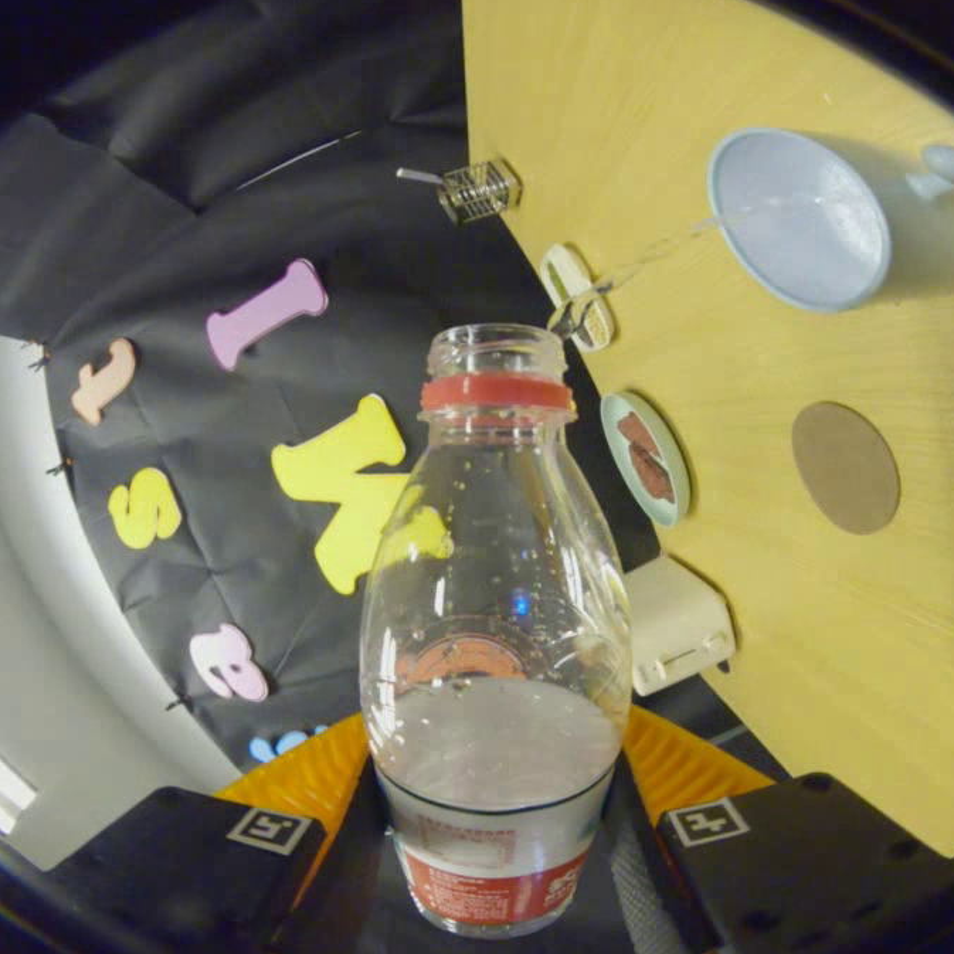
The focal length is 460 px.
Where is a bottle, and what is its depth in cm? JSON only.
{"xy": [496, 648], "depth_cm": 8.2}
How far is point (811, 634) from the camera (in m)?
0.361
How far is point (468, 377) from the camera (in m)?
0.090
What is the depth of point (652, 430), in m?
0.477
